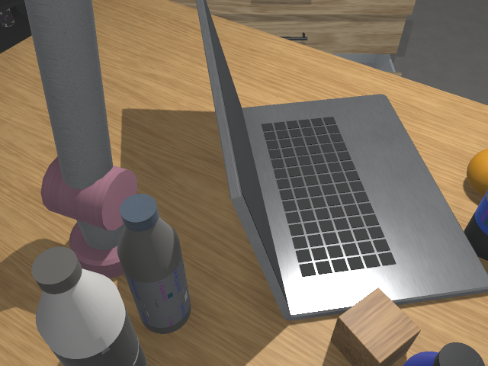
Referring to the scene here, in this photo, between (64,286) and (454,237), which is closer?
(64,286)

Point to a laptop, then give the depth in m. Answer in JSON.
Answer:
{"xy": [336, 200], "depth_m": 0.608}

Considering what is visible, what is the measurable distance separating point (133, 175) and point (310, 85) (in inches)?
15.84

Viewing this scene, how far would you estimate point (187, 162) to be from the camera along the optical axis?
0.671m

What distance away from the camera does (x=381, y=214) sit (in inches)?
23.37

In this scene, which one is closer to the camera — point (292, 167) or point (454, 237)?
point (454, 237)

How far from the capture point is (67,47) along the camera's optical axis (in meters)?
0.373

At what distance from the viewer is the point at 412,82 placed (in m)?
0.796

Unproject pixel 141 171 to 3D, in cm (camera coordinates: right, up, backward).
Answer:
(-14.3, 1.5, -65.9)

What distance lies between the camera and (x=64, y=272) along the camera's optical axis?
1.038 ft

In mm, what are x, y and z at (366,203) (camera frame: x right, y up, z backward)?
(157, -26, -605)

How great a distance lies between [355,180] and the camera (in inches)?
24.89

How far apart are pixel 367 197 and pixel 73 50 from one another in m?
0.398

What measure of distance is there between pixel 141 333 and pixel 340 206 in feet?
0.935

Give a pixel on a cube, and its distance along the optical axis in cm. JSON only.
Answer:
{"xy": [374, 332], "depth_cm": 44.5}

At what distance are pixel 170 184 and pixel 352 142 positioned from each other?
0.267 m

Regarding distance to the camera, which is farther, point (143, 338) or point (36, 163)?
point (36, 163)

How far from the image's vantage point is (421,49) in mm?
2147

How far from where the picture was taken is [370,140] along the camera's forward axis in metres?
0.684
